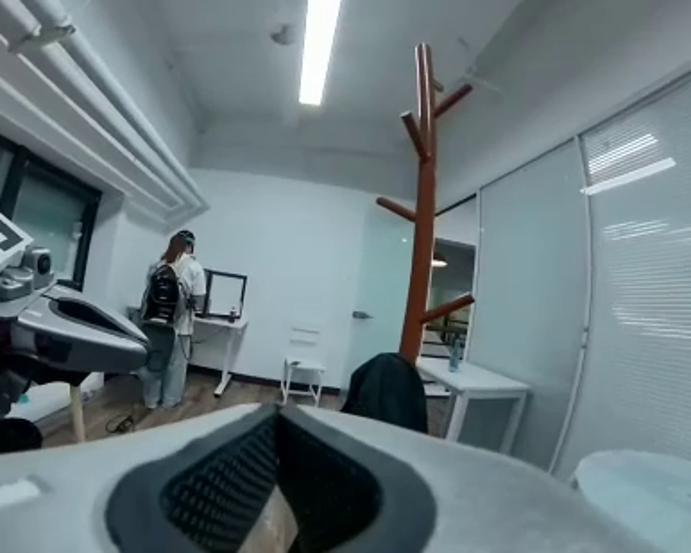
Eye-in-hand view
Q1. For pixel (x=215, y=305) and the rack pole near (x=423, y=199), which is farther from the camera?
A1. Between the rack pole near (x=423, y=199) and pixel (x=215, y=305), the one that lies farther from the camera is pixel (x=215, y=305).

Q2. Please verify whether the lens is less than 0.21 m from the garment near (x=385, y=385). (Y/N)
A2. N

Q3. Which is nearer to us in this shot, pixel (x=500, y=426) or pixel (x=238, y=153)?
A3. For pixel (x=500, y=426) versus pixel (x=238, y=153), closer to the camera is pixel (x=500, y=426).

